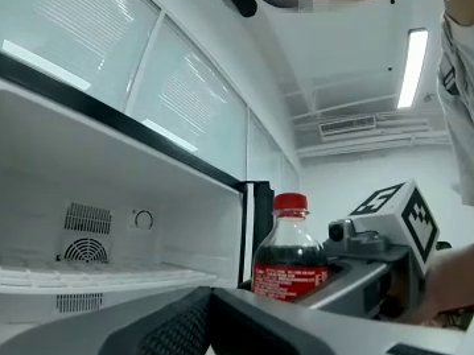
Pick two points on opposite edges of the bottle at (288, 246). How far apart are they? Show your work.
Physical size: about 4.9 cm
Edges: (259, 246), (321, 246)
Size in the image = 321 - 259 = 62 px
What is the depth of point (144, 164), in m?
0.24
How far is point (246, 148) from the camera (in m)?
1.61
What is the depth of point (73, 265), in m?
0.26
